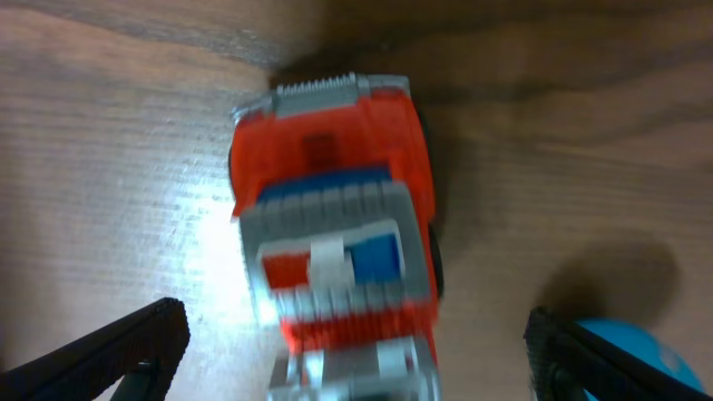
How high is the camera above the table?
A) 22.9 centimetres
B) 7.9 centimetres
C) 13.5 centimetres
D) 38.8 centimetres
C
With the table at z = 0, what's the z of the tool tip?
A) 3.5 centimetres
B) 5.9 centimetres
B
